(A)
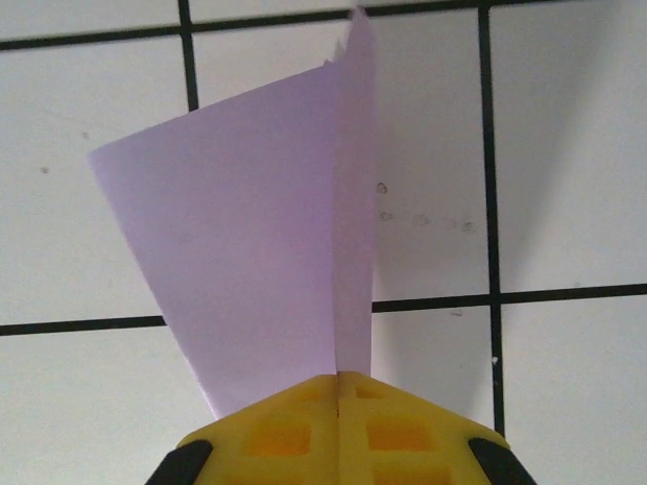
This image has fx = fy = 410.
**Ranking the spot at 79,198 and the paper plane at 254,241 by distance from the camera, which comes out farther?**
The spot at 79,198.

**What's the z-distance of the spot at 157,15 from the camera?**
13.9 cm.

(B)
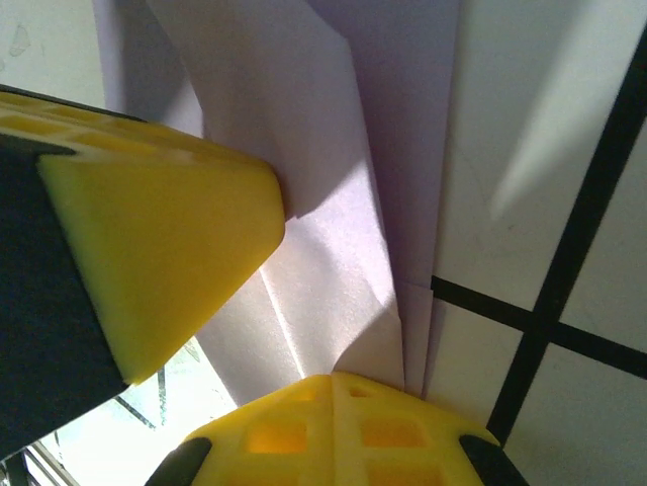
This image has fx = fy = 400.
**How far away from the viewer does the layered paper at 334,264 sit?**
8.2 cm.

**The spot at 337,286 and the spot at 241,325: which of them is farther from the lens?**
The spot at 241,325.

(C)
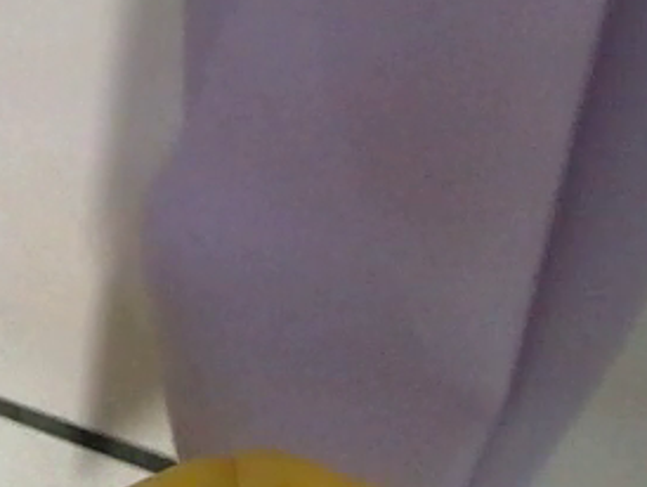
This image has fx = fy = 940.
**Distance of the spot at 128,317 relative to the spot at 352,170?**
5.1 cm.

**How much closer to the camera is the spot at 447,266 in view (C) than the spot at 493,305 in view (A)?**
2.8 cm.

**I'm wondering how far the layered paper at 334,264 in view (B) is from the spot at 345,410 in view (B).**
2.8 cm.

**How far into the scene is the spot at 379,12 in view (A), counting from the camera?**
13.6 cm.

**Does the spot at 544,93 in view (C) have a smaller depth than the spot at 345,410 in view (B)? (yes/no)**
No.

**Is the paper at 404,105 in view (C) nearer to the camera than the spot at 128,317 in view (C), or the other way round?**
The paper at 404,105 in view (C).

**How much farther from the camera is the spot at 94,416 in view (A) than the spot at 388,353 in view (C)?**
3.1 cm.

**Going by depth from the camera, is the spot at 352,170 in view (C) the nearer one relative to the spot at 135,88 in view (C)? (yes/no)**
Yes.

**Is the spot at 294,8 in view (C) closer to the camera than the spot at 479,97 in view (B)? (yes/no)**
No.

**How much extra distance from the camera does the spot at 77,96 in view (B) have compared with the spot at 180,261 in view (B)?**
5.8 cm.

